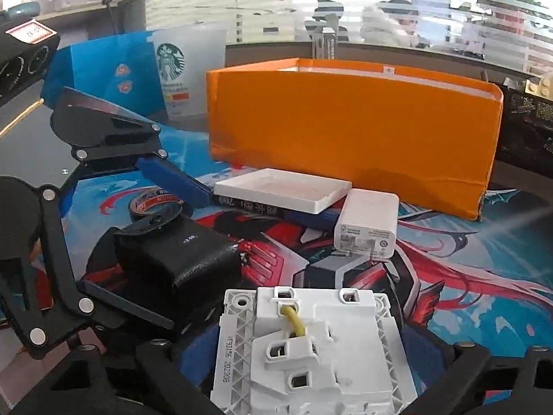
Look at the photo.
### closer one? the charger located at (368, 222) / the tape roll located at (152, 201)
The charger

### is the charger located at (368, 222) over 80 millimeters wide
No

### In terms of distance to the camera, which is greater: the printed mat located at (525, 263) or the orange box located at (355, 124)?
The orange box

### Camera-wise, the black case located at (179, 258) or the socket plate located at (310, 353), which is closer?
The socket plate

